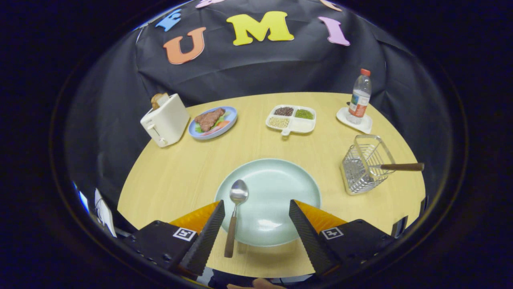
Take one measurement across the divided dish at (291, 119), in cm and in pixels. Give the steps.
Actual size ≈ 16.2 cm
Opposite edges: (266, 119), (316, 122)
Size in the image = √((316 - 266)² + (122 - 119)²) = 50 px
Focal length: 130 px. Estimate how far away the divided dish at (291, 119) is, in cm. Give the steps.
Distance = focal length × actual size / size in the image = 130 × 16.2 / 50 = 42.1 cm
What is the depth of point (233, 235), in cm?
15.2
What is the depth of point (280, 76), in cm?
65.0
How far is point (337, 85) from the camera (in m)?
0.63
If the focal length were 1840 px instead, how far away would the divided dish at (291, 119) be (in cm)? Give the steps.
Distance = focal length × actual size / size in the image = 1840 × 16.2 / 50 = 596.2 cm
